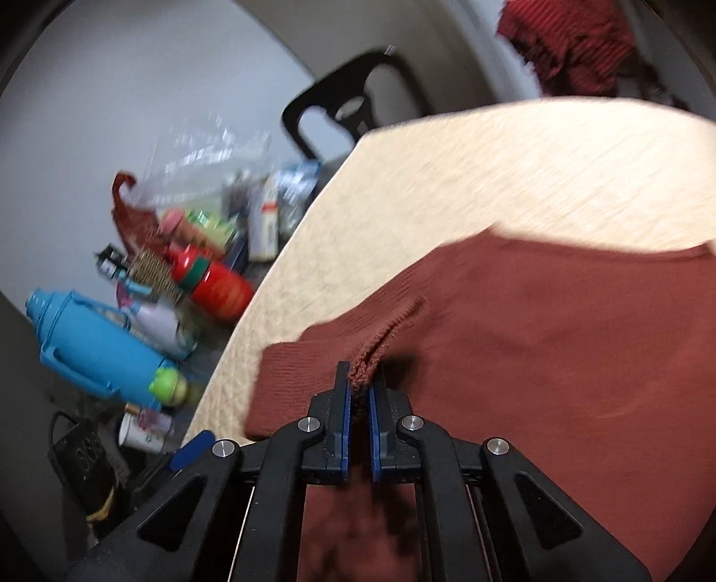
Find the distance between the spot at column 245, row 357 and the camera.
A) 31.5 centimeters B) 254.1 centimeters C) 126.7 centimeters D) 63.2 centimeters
A
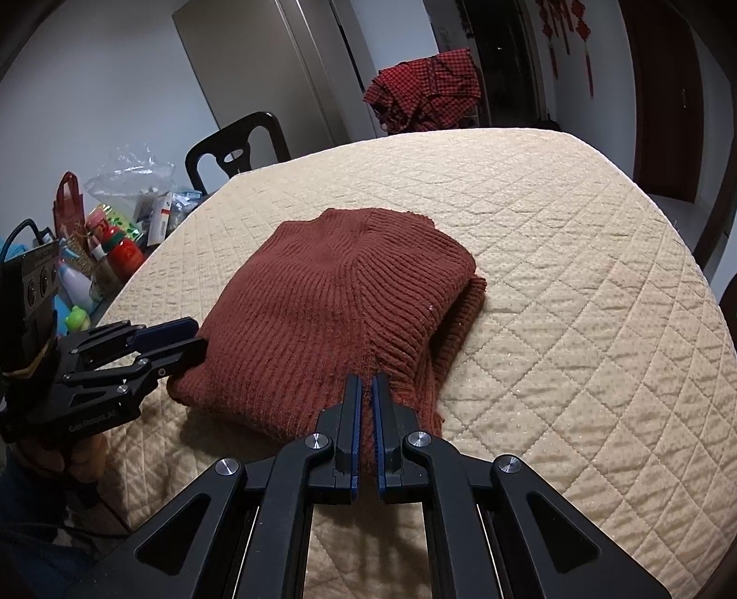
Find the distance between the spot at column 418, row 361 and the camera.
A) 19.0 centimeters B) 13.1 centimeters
B
